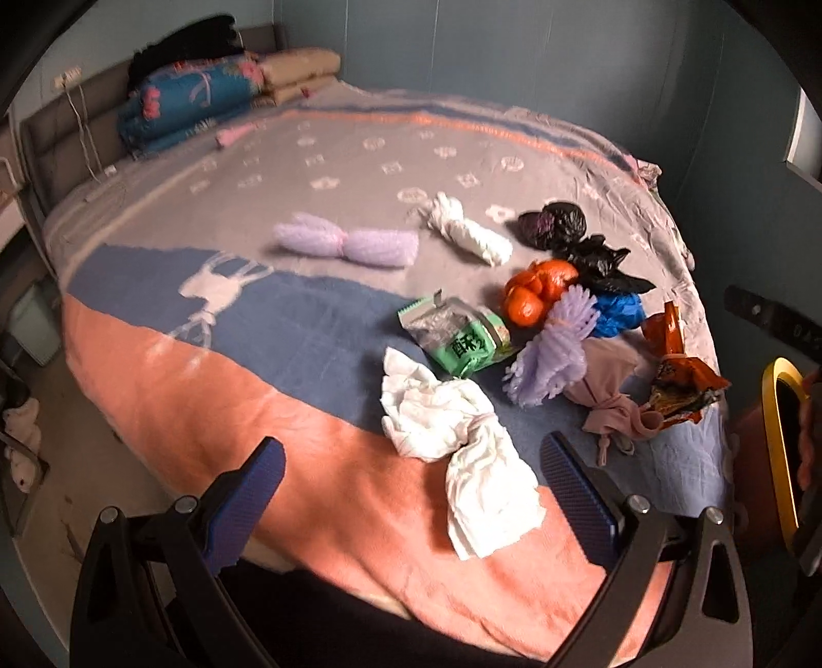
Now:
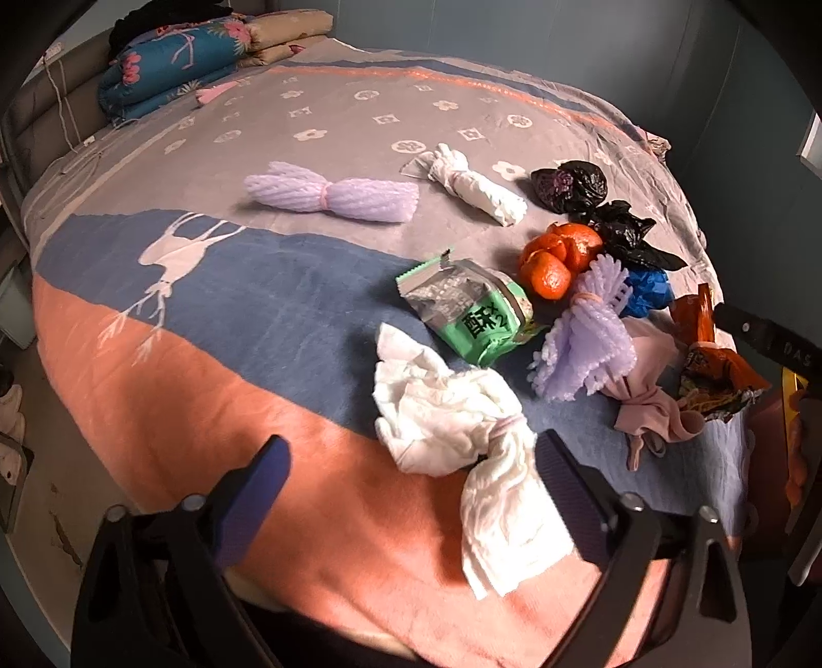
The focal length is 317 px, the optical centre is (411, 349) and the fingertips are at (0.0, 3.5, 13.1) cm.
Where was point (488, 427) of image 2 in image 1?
[467, 422]
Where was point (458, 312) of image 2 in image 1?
[447, 339]
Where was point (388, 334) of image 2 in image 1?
[392, 355]
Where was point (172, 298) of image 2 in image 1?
[216, 326]
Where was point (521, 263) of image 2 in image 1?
[504, 297]
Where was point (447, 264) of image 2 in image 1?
[439, 301]
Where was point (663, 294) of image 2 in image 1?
[633, 315]
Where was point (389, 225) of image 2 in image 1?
[394, 268]
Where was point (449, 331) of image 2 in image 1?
[440, 354]
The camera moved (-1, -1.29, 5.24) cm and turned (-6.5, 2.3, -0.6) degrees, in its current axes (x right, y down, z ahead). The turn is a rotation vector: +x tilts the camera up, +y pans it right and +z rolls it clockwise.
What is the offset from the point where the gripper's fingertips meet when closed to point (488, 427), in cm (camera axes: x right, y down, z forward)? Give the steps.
In image 1: (467, 422)
Lens distortion: small
With the camera's turn undone = (467, 422) rotated by (6.5, -2.3, 0.6) degrees = (452, 385)
Shift in y = 385 − 427 = -42 px
Pixels from centre = 385 − 349 = 36 px
Depth = (focal length × move down − pixels from centre × move ahead) ÷ shift = (317 × (-1.29) − 36 × 5.24) ÷ (-42) = (-408.93 − 188.64) ÷ (-42) = -597.57 ÷ (-42) = 14.2 cm
Right of the camera ≈ 3.6 cm
Down from the camera ≈ 3.7 cm
From the fingertips = (right, down, depth) − fingertips = (3.6, 3.7, 14.2) − (0.0, 3.5, 13.1) = (3.6, 0.2, 1.1) cm
Is that point where the fingertips would close? maybe
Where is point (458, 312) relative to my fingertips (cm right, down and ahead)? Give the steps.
In image 1: (447, 339)
Lens distortion: small
With the camera's turn undone = (447, 339) rotated by (6.5, -2.3, 0.6) degrees = (435, 303)
Shift in x = 435 − 458 = -23 px
Pixels from centre = 435 − 411 = 24 px
Depth = (focal length × move right − pixels from centre × move ahead) ÷ shift = (317 × (-1) − 24 × 5.24) ÷ (-23) = (-317 − 125.76) ÷ (-23) = -442.76 ÷ (-23) = 19.3 cm
Right of the camera = (x − centre x) × depth ÷ focal length = (458 − 411) × 19.3 ÷ 317 = 2.9 cm
Down from the camera = (y − centre y) × depth ÷ focal length = (312 − 349) × 19.3 ÷ 317 = -2.3 cm
From the fingertips = (right, down, depth) − fingertips = (2.9, -2.3, 19.3) − (0.0, 3.5, 13.1) = (2.9, -5.8, 6.2) cm
Is that point where the fingertips would close? no
